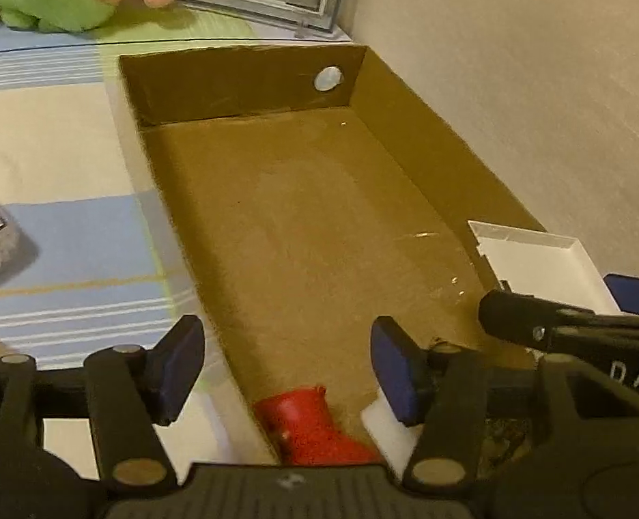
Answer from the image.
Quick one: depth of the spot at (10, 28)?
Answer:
Seen from the camera, the spot at (10, 28) lies at a depth of 41.4 cm.
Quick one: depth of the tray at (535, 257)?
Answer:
Seen from the camera, the tray at (535, 257) lies at a depth of 24.3 cm.
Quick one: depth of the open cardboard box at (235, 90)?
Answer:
Seen from the camera, the open cardboard box at (235, 90) lies at a depth of 37.6 cm.
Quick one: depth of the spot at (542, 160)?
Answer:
Seen from the camera, the spot at (542, 160) lies at a depth of 37.8 cm.
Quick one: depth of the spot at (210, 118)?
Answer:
Seen from the camera, the spot at (210, 118) lies at a depth of 38.4 cm.
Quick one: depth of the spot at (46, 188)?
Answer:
Seen from the camera, the spot at (46, 188) lies at a depth of 30.4 cm.
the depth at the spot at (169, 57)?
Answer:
Along the camera's viewing axis, the spot at (169, 57) is 32.6 cm out.
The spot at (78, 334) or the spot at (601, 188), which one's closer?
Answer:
Measured from the camera, the closer of the spot at (601, 188) and the spot at (78, 334) is the spot at (78, 334).
